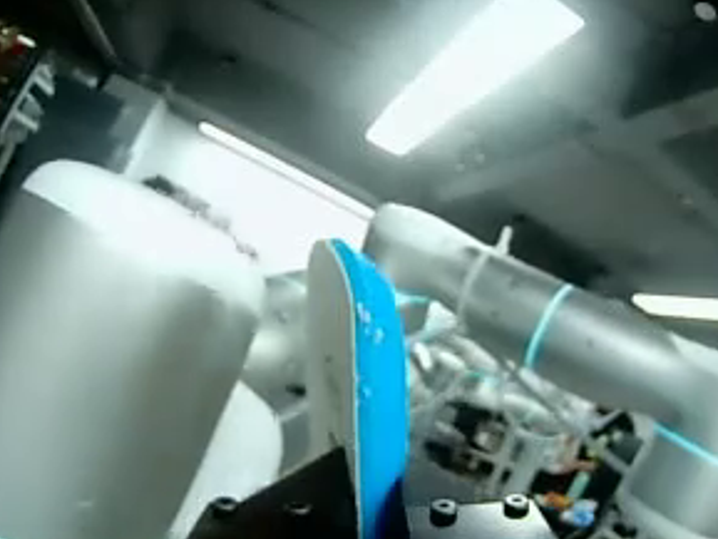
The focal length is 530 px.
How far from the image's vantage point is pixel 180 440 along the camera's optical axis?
145mm

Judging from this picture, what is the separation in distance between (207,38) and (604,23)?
10.036ft

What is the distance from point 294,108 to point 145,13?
1.555m

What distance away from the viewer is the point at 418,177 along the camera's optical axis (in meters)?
4.450

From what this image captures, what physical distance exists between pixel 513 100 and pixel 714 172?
1.325 m

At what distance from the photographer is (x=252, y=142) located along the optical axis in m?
4.324

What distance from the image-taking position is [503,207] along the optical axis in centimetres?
417.3

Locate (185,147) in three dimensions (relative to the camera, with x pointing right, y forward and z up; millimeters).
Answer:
(-1516, 4319, 1057)

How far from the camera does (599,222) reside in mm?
3639

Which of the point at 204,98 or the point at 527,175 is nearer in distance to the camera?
the point at 527,175

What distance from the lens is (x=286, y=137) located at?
14.194 feet

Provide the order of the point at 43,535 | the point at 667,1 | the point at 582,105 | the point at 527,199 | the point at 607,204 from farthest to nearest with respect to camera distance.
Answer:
the point at 527,199
the point at 607,204
the point at 582,105
the point at 667,1
the point at 43,535

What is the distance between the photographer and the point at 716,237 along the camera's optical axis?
3.004 metres

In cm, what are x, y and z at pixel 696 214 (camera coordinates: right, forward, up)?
(220.0, 290.6, 35.5)

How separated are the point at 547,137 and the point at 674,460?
293.6cm

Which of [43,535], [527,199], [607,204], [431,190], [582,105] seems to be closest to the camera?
[43,535]

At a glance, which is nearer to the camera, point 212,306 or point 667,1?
point 212,306

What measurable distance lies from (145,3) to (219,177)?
1657mm

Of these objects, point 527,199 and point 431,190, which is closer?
point 527,199

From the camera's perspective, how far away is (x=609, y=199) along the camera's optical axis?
3.312m

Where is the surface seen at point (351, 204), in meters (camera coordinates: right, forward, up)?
(-0.065, 4.570, 0.563)

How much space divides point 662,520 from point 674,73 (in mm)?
2418

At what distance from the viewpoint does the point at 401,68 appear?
322.6 centimetres
